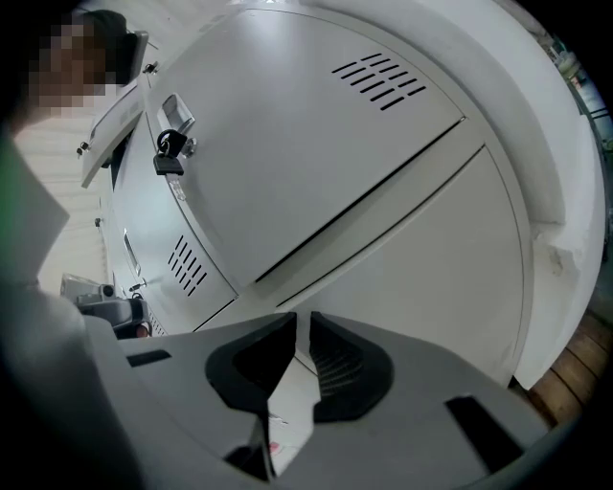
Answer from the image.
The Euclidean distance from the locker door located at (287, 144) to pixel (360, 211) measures 0.072 metres.
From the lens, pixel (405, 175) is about 0.089 metres away.
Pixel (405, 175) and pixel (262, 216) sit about 0.111 metres from each other.
